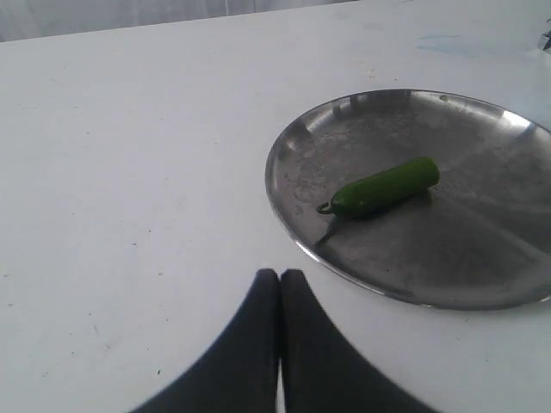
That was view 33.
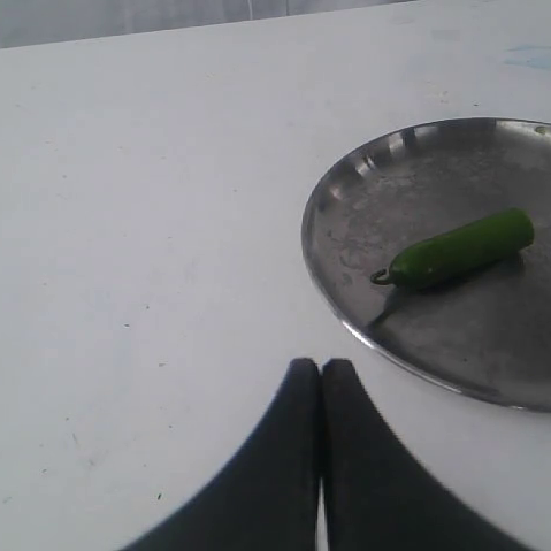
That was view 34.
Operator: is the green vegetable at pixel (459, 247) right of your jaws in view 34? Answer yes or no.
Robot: yes
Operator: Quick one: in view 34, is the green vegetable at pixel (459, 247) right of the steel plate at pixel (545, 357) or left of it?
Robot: left
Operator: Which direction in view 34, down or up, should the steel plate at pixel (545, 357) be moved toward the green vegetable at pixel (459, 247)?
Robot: up
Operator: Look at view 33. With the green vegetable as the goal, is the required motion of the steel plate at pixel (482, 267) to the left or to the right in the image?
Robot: left
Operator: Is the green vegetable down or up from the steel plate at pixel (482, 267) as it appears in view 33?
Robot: up
